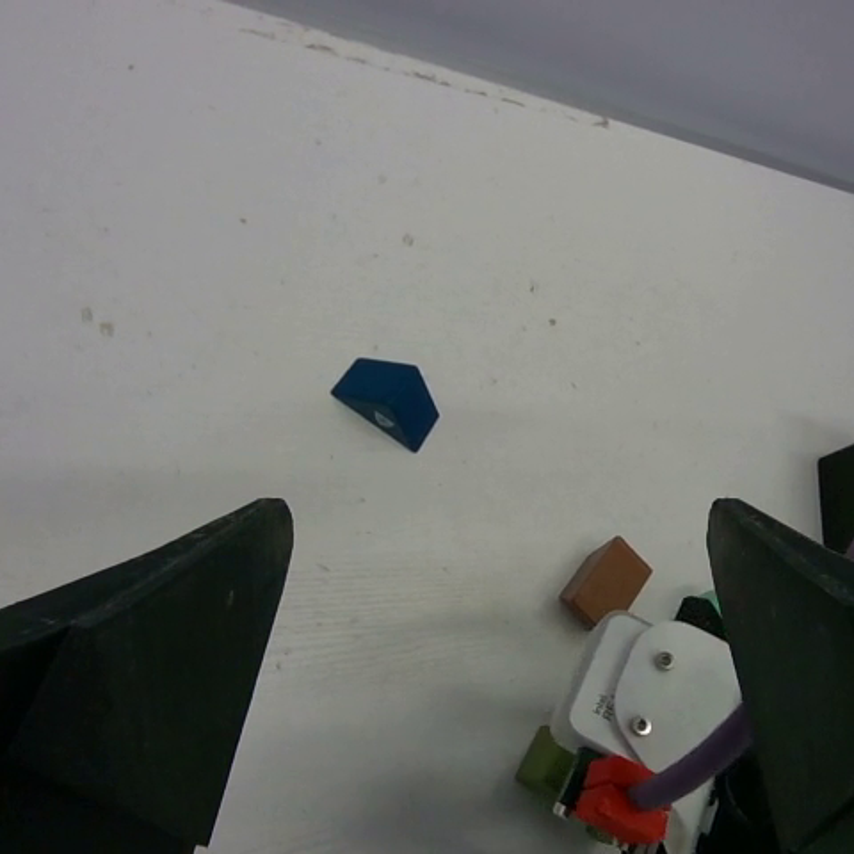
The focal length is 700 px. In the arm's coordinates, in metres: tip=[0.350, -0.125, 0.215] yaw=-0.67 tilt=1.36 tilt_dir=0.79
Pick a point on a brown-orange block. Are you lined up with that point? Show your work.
Brown-orange block: pixel (609, 582)
Spot straight below the gripper: (302, 683)
Offset right in the picture ≈ 0.154 m
Offset up in the picture ≈ 0.060 m
Picture right, in the arm's axes = (cos(yaw), sin(yaw)) = (cos(-0.67), sin(-0.67)) = (0.784, -0.621)
Picture up, in the arm's axes = (-sin(yaw), cos(yaw)) = (0.621, 0.784)
Move = offset right × picture right + offset up × picture up = 0.154 × (0.784, -0.621) + 0.060 × (0.621, 0.784) = (0.158, -0.049) m
New position = tip + move = (0.350, -0.125) + (0.158, -0.049) = (0.508, -0.174) m
Distance to move = √(0.158² + (-0.049)²) = 0.165 m
Lined up (within 0.02 m)? 0.165 ≥ 0.02, so no
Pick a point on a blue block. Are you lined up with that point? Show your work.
Blue block: pixel (386, 392)
Spot straight below the gripper: (302, 683)
Offset right in the picture ≈ 0.017 m
Offset up in the picture ≈ 0.144 m
Picture right, in the arm's axes = (cos(yaw), sin(yaw)) = (cos(-0.67), sin(-0.67)) = (0.784, -0.621)
Picture up, in the arm's axes = (-sin(yaw), cos(yaw)) = (0.621, 0.784)
Move = offset right × picture right + offset up × picture up = 0.017 × (0.784, -0.621) + 0.144 × (0.621, 0.784) = (0.103, 0.102) m
New position = tip + move = (0.350, -0.125) + (0.103, 0.102) = (0.453, -0.023) m
Distance to move = √(0.103² + 0.102²) = 0.145 m
Lined up (within 0.02 m)? 0.145 ≥ 0.02, so no
